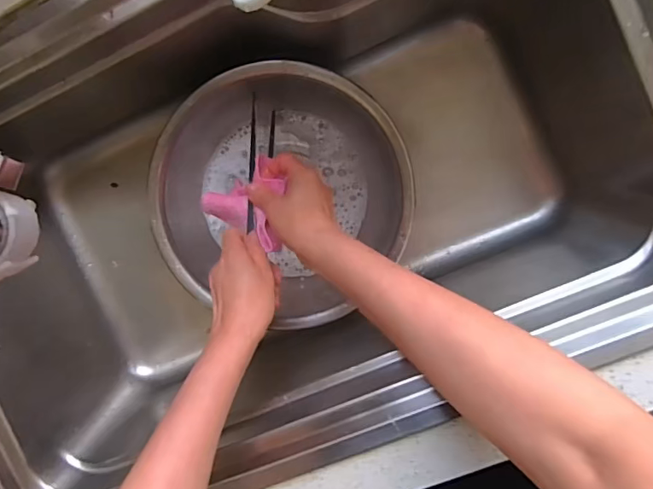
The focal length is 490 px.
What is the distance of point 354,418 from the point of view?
16.61 inches

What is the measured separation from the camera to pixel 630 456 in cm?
26.6

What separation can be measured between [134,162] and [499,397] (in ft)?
1.633

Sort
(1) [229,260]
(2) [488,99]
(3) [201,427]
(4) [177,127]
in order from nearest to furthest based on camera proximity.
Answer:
1. (3) [201,427]
2. (1) [229,260]
3. (4) [177,127]
4. (2) [488,99]

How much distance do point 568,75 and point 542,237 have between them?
17.6 cm

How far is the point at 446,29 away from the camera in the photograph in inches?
21.57

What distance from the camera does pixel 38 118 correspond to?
0.550 metres

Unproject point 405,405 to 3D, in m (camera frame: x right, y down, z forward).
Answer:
(0.061, 0.128, 0.405)

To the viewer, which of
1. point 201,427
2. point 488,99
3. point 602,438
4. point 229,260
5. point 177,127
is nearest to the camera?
point 602,438

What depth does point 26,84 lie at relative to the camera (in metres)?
0.404

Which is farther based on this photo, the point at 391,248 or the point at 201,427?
the point at 391,248

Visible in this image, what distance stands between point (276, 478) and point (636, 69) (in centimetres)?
43.0

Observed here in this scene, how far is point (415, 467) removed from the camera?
0.421 meters

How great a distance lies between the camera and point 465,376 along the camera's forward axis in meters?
0.332

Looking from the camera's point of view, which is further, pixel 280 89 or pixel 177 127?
pixel 280 89

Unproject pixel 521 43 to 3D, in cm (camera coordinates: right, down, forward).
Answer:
(19.5, -20.6, 50.7)

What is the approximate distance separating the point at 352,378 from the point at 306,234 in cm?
13.8

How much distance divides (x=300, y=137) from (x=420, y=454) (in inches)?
14.23

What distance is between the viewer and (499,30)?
1.700 ft

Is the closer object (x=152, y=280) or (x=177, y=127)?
(x=177, y=127)

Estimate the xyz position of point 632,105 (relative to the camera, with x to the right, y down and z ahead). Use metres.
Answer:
(0.235, -0.110, 0.398)

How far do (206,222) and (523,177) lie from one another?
1.237ft

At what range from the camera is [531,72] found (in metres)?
0.519
